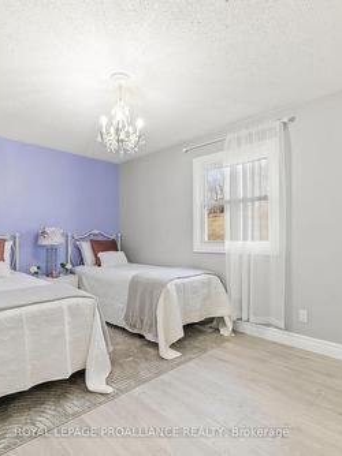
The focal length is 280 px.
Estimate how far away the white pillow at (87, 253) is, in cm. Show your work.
Edges: (82, 240), (90, 266)
True size ≈ 40.9 cm
Size in the image = √((90 − 82)² + (266 − 240)²) = 27 px
Distance from the camera = focal length × true size / size in the image = 280 × 40.9 / 27 = 424.1 cm
